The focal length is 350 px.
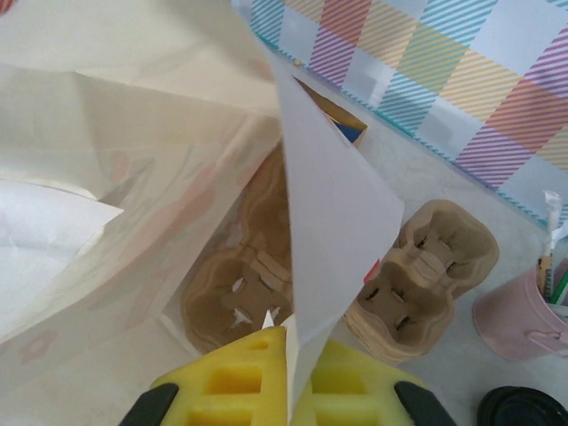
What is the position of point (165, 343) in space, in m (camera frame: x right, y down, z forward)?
(-0.126, 0.142, 0.382)

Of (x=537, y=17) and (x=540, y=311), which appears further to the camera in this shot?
(x=537, y=17)

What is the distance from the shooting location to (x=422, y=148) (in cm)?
63.9

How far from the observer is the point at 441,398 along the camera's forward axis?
15.78 inches

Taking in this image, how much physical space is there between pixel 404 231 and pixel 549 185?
0.31 m

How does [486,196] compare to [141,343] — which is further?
[486,196]

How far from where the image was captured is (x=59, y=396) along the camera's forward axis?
34.9 cm

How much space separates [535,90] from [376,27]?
266 mm

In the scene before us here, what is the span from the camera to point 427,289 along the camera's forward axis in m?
0.39

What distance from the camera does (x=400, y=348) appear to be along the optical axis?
1.129ft

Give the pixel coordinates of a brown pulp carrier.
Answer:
(240, 293)

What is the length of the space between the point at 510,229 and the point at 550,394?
0.24m

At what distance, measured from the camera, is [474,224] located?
1.436ft

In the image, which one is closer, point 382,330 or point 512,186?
point 382,330

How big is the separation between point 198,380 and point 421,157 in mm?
627

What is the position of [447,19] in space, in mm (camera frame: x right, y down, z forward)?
(252, -291, 518)

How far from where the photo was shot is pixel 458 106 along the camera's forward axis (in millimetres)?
580

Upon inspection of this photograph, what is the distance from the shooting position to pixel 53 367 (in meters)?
0.36
